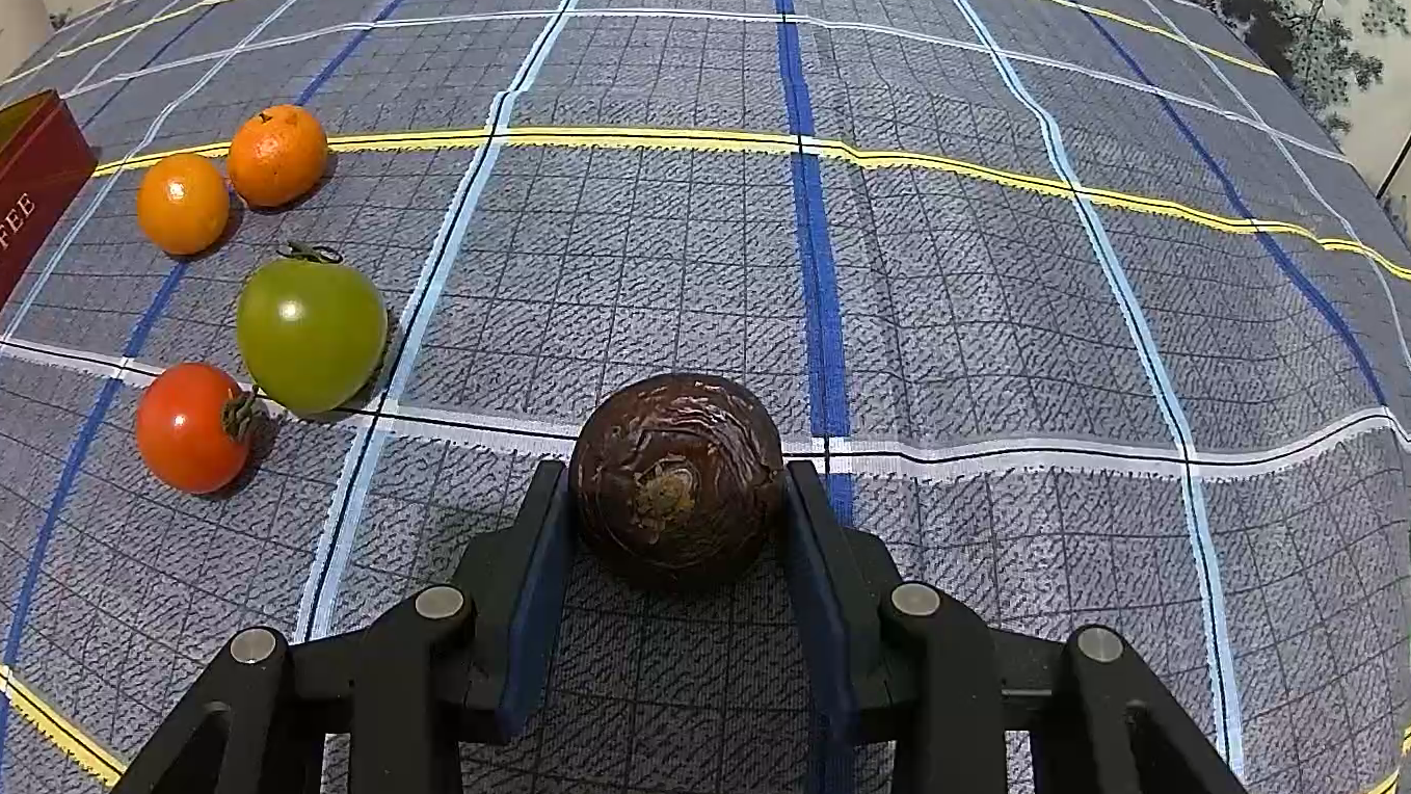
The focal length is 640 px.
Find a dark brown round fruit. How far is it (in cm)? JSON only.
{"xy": [674, 475], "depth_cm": 10.1}
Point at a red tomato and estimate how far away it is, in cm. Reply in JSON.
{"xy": [195, 419], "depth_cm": 11.0}
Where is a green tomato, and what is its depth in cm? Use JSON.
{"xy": [311, 320], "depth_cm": 12.0}
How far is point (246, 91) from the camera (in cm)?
24.8
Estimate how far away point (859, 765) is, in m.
0.090
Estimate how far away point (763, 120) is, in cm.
21.1
